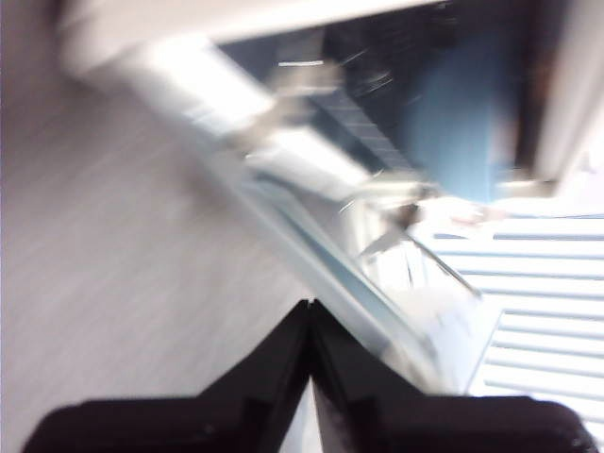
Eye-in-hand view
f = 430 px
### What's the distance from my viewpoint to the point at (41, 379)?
Approximately 0.179 metres

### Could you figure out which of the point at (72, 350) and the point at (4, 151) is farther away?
The point at (72, 350)

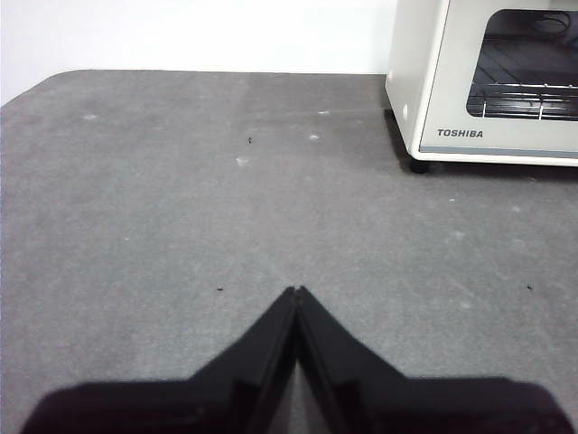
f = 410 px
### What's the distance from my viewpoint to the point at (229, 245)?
Approximately 0.320 metres

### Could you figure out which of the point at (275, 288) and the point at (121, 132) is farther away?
The point at (121, 132)

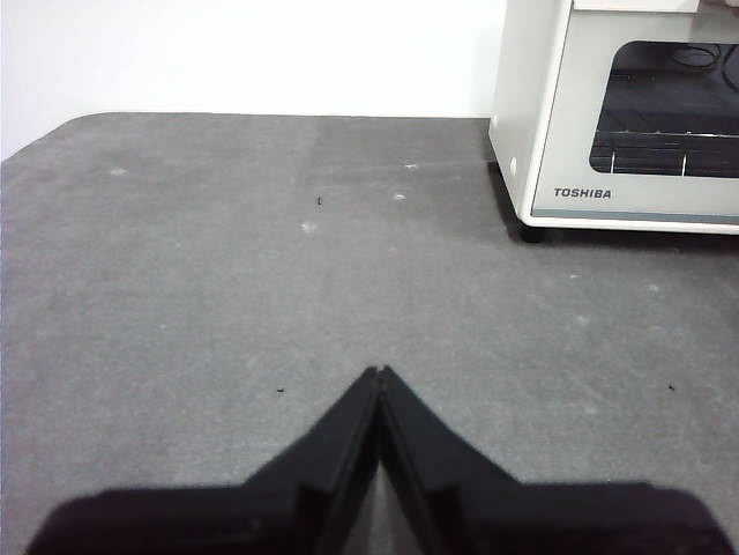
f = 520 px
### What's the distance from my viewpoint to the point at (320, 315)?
Approximately 0.341 metres

